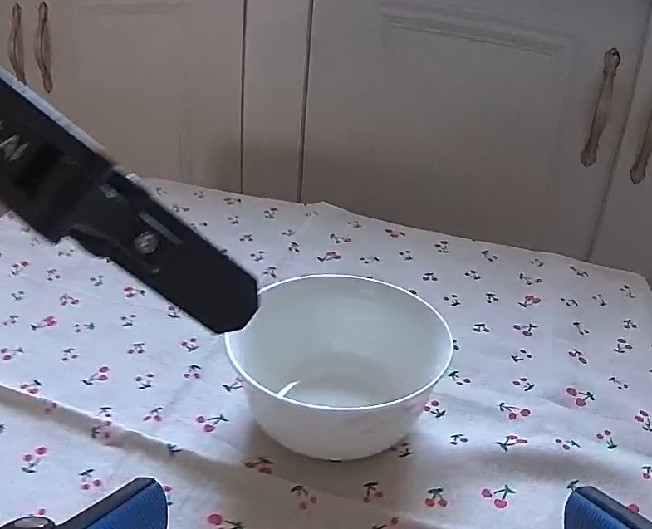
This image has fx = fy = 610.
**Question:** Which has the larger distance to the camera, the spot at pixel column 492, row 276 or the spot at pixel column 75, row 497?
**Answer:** The spot at pixel column 492, row 276 is the more distant one.

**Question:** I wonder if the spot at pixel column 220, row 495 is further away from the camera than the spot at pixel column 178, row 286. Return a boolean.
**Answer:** True

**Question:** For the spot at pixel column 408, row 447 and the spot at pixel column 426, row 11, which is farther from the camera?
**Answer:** The spot at pixel column 426, row 11, I'd say.

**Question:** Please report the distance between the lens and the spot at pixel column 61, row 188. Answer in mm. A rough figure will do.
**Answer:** About 104 millimetres.

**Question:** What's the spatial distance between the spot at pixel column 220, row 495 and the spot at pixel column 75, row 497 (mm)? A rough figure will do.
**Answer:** Close to 70 millimetres.

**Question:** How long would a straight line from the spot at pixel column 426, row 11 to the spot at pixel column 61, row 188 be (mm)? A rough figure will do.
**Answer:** About 629 millimetres, straight-line.

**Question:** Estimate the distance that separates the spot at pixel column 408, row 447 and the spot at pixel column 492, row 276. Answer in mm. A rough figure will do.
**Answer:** Just about 192 millimetres.

